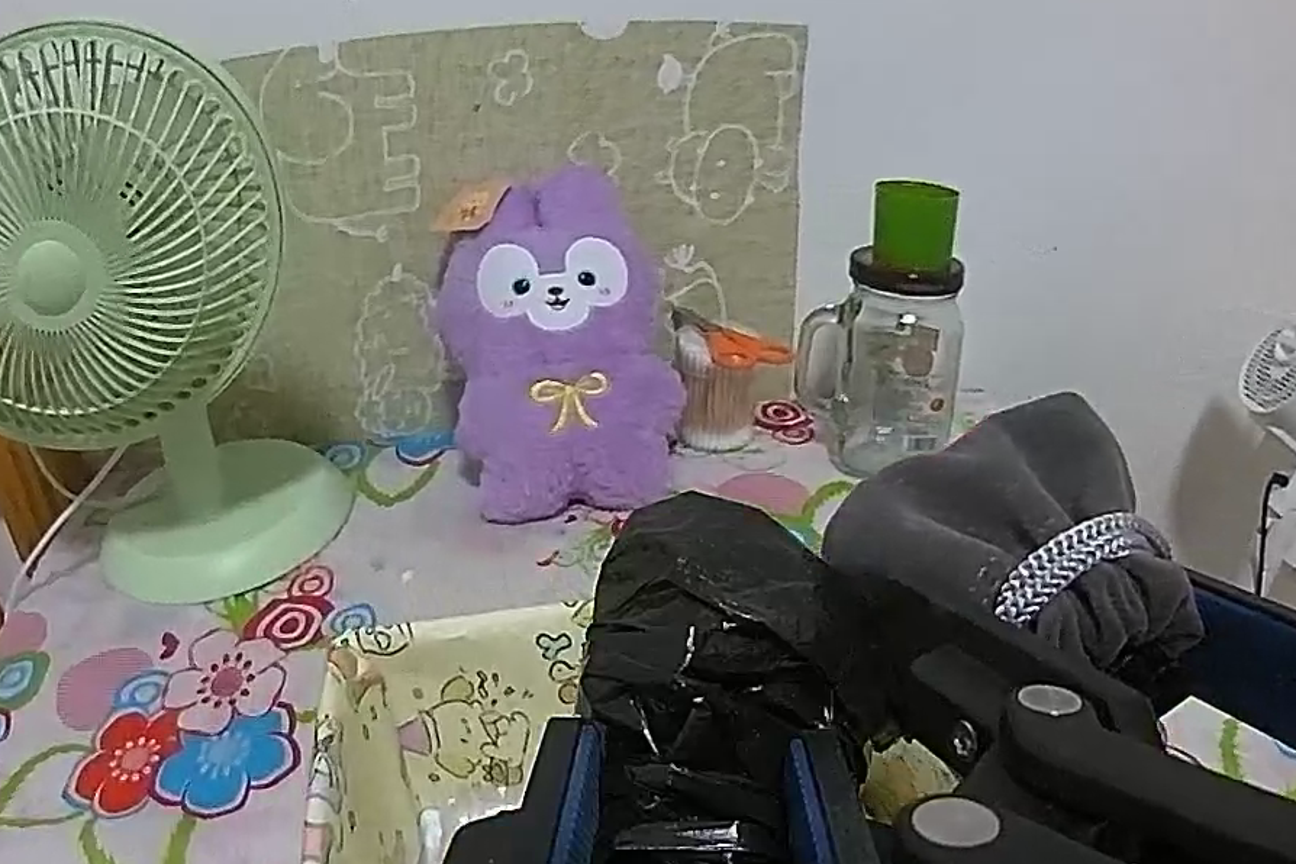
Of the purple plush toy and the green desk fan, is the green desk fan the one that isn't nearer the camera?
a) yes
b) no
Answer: b
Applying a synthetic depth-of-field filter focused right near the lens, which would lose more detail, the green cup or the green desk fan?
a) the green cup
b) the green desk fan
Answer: a
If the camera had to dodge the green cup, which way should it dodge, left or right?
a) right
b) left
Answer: b
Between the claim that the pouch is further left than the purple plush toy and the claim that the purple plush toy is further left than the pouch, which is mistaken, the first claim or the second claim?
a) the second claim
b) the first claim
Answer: b
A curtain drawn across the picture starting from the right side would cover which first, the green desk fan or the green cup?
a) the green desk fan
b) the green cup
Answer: b
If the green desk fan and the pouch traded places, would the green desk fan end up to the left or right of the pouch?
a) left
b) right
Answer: b
